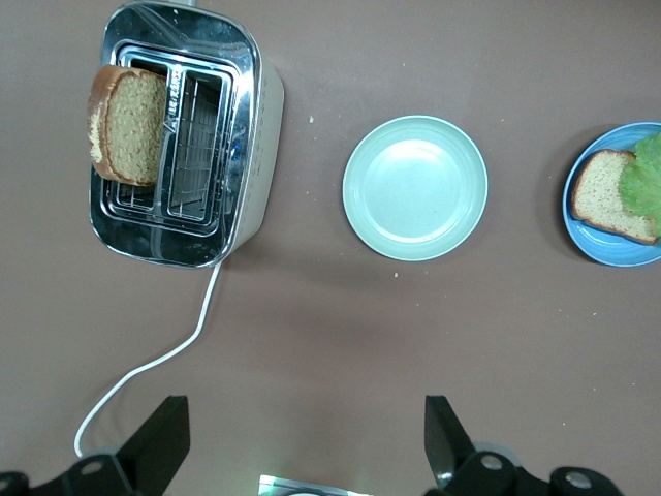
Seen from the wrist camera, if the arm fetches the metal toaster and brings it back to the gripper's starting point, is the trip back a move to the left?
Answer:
no
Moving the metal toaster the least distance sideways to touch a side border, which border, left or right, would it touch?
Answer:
left
